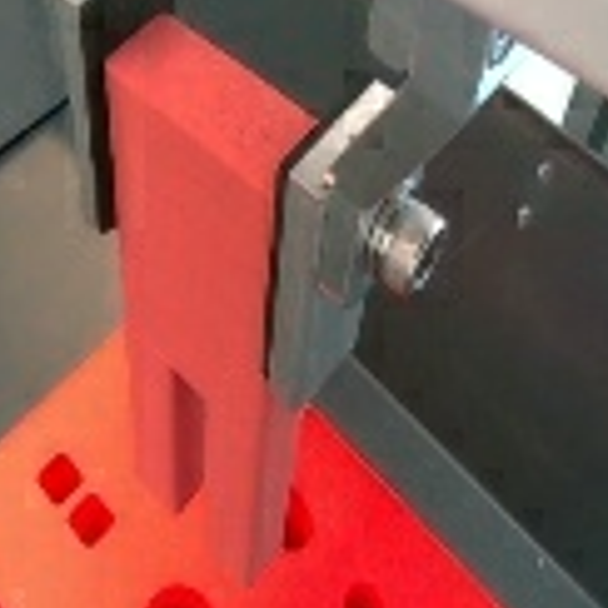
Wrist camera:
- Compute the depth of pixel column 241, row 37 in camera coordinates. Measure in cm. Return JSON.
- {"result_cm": 51.1}
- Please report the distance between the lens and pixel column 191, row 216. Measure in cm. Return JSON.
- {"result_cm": 13.4}
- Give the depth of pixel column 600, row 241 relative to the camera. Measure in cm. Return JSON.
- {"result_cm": 38.2}
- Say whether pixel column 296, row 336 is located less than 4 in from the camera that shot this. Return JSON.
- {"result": false}
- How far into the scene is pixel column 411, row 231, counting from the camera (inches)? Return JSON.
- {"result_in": 4.4}
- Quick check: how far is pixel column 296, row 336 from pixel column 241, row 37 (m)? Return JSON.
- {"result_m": 0.407}
